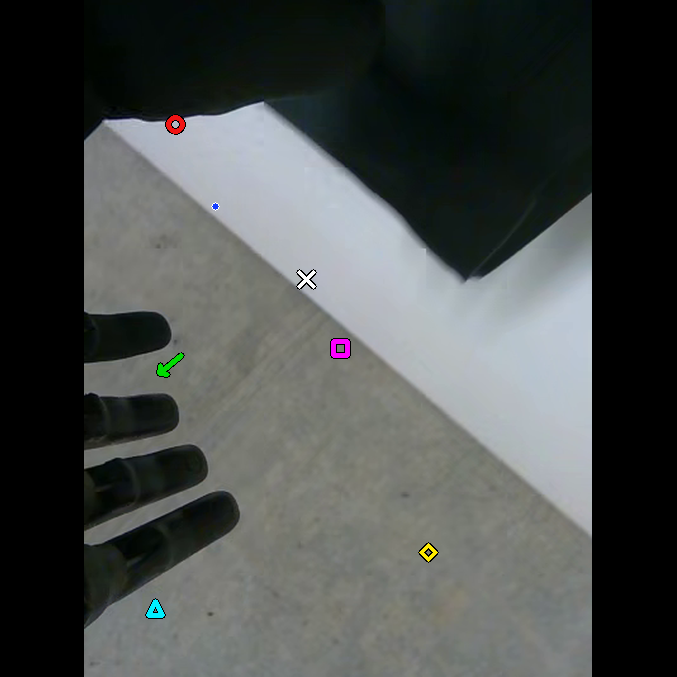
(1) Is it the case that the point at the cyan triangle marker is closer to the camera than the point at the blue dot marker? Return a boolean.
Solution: True
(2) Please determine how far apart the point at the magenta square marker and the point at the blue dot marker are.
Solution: About 236mm
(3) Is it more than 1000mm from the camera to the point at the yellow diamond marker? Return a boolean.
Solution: False
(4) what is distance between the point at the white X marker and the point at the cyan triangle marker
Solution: About 376mm
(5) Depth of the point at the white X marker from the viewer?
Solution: About 578mm
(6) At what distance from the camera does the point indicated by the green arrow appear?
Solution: About 572mm
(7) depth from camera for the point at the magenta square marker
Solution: About 593mm
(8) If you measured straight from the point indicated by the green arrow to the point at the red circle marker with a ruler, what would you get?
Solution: About 286mm
